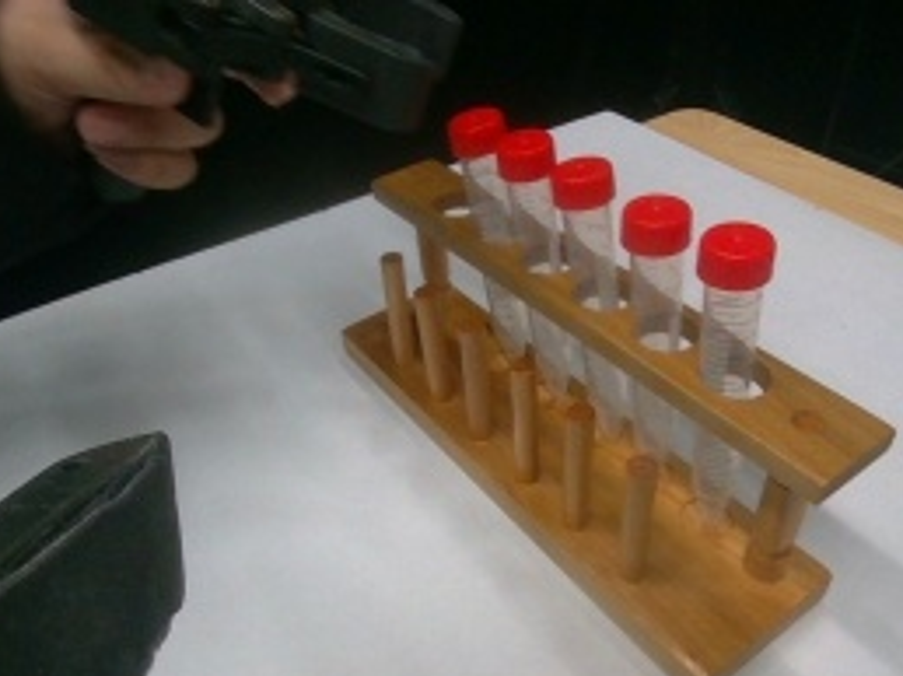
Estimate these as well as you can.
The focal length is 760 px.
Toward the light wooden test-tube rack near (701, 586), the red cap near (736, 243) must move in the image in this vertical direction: down.
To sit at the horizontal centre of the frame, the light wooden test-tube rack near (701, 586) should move left.
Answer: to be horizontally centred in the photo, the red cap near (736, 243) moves left.
